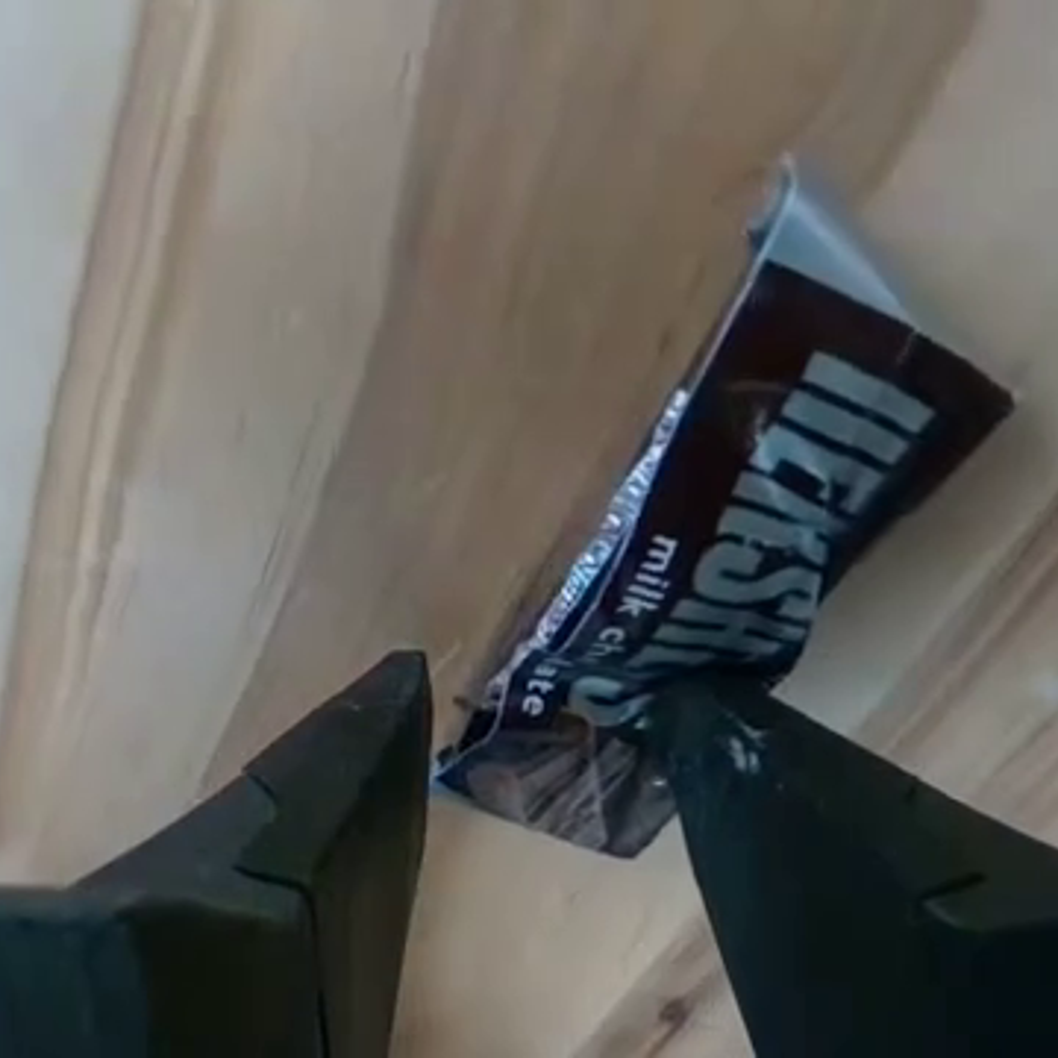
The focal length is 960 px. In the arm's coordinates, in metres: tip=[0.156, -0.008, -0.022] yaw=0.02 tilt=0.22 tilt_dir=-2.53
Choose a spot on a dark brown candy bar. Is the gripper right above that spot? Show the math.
Dark brown candy bar: at (742, 559)
Spot straight below the gripper: (570, 702)
Offset right in the picture ≈ 0.015 m
Offset up in the picture ≈ 0.025 m
Picture right, in the arm's axes = (cos(yaw), sin(yaw)) = (cos(0.02), sin(0.02)) = (1.000, 0.020)
Picture up, in the arm's axes = (-sin(yaw), cos(yaw)) = (-0.020, 1.000)
Move = offset right × picture right + offset up × picture up = 0.015 × (1.000, 0.020) + 0.025 × (-0.020, 1.000) = (0.014, 0.025) m
Target = tip + move = (0.156, -0.008) + (0.014, 0.025) = (0.170, 0.017) m
Length of the move = √(0.014² + 0.025²) = 0.029 m
Lined up (within 0.02 m)? 0.029 ≥ 0.02, so no
